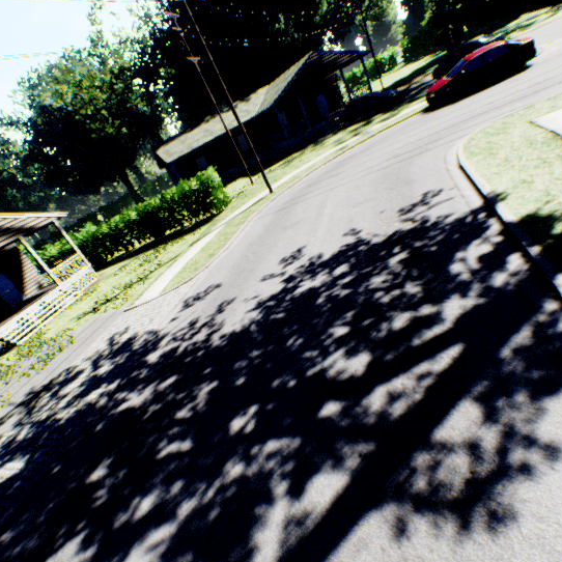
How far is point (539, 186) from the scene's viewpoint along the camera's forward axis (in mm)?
7233

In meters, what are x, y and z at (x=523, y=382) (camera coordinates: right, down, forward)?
(2.76, 1.16, 3.96)

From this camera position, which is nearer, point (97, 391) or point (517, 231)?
point (517, 231)

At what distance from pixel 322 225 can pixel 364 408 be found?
300 inches

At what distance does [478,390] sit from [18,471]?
8675 millimetres

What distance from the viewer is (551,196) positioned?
6.73 m

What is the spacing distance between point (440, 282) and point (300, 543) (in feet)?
15.2

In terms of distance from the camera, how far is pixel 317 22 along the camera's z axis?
44.2 m

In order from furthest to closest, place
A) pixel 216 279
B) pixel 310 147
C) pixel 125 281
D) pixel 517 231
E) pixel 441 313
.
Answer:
pixel 310 147
pixel 125 281
pixel 216 279
pixel 517 231
pixel 441 313

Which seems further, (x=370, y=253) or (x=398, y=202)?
(x=398, y=202)

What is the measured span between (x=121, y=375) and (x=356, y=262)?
6.55 meters

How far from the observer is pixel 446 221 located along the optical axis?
791cm

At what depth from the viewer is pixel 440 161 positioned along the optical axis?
11482 millimetres

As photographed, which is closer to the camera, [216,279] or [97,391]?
[97,391]

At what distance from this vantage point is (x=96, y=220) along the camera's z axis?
69866mm

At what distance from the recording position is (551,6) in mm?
37158

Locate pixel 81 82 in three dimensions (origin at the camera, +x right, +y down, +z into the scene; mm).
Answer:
(-25190, -24964, 40764)

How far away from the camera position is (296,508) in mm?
3731

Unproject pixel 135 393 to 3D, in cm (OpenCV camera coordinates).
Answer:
(-331, 255, 727)

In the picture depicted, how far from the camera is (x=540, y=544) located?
275cm

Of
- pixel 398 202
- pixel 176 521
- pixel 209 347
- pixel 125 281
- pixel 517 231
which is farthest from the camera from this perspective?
pixel 125 281

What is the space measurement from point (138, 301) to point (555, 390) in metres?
12.7

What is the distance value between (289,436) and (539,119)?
11.8 meters
